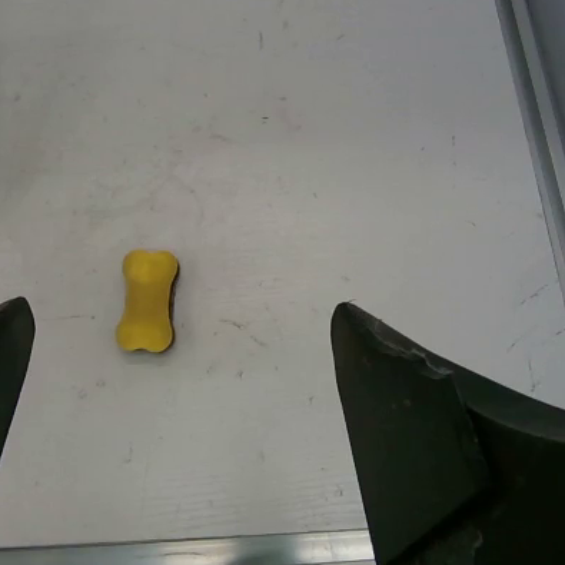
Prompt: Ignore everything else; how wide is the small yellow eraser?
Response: ~3.4 centimeters.

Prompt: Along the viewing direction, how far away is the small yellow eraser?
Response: ~39.6 centimeters.

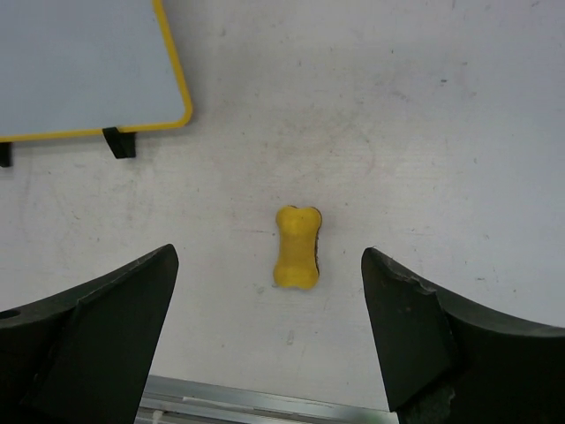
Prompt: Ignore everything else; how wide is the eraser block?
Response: ~3.3 centimeters.

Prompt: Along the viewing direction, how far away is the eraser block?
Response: ~30.5 centimeters.

